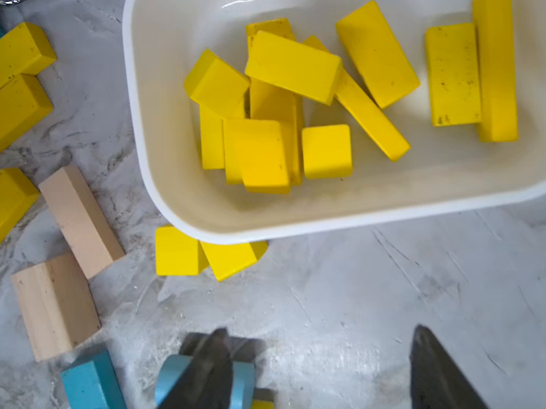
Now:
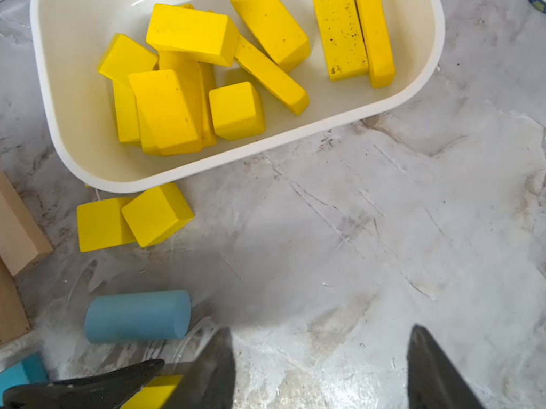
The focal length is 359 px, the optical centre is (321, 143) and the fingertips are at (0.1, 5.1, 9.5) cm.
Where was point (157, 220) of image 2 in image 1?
[235, 260]
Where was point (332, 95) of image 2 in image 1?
[433, 144]
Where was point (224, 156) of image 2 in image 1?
[314, 225]
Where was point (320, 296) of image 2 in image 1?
[390, 350]
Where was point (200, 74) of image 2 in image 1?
[294, 108]
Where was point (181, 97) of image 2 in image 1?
[280, 147]
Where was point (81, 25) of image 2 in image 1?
[168, 33]
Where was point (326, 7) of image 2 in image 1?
[442, 44]
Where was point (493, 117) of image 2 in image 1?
out of view
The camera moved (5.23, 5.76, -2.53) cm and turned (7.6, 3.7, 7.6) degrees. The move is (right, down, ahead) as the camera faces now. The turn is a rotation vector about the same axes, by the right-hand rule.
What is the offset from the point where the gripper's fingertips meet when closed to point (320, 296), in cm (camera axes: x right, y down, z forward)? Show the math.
Match in image 1: (390, 350)
Lens distortion: small
With the camera's turn undone = (390, 350) rotated by (-7.6, -3.7, -7.6) degrees = (403, 405)
Parallax in y = 405 - 296 = 109 px
Pixels from centre = 405 - 143 = 262 px
Depth = (focal length * move down - pixels from centre * move ahead) / parallax = (359 * 5.76 - 262 * (-2.53)) / 109 = (2067.84 - (-662.86)) / 109 = 2730.7 / 109 = 25.1 cm
Right of the camera ~ -0.1 cm
Down from the camera ~ 9.9 cm
From the fingertips = (right, down, depth) - fingertips = (-0.1, 9.9, 25.1) - (0.1, 5.1, 9.5) = (-0.2, 4.8, 15.6) cm
Between the fingers? no
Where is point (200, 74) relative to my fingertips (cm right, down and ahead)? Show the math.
Match in image 1: (294, 108)
Lens distortion: small
With the camera's turn undone = (294, 108) rotated by (-7.6, -3.7, -7.6) degrees = (269, 161)
Parallax in y = 161 - 74 = 87 px
Pixels from centre = 161 - 143 = 18 px
Depth = (focal length * move down - pixels from centre * move ahead) / parallax = (359 * 5.76 - 18 * (-2.53)) / 87 = (2067.84 - (-45.54)) / 87 = 2113.38 / 87 = 24.3 cm
Right of the camera ~ -8.2 cm
Down from the camera ~ -4.4 cm
From the fingertips = (right, down, depth) - fingertips = (-8.2, -4.4, 24.3) - (0.1, 5.1, 9.5) = (-8.3, -9.5, 14.8) cm
Between the fingers? no
